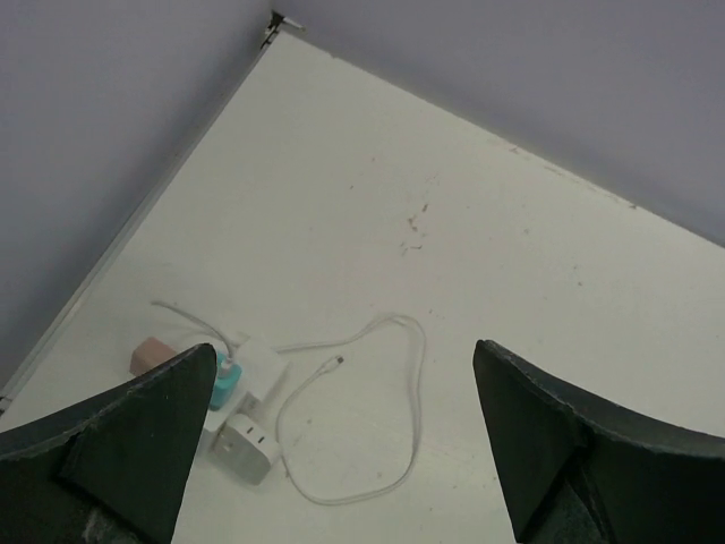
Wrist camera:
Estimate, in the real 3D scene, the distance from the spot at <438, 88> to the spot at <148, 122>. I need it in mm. 454 millimeters
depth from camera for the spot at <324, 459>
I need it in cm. 46 centimeters
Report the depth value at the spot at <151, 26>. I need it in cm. 43 centimeters
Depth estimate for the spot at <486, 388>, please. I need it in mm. 133 millimeters
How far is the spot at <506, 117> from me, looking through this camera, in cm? 73 centimeters
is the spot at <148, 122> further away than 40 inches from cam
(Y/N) N
